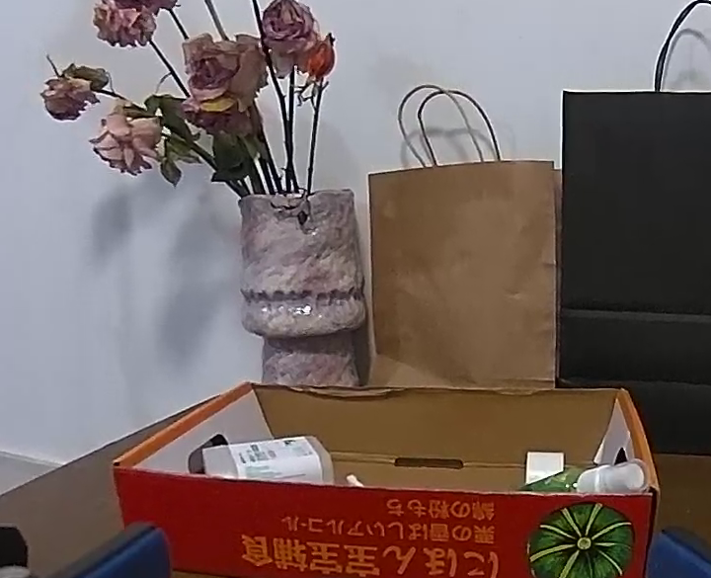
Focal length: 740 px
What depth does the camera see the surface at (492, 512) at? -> 37.8 cm.
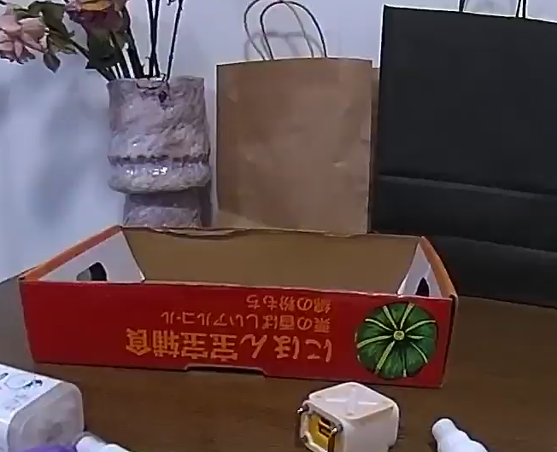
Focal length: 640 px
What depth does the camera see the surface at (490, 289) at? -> 69.8 cm.
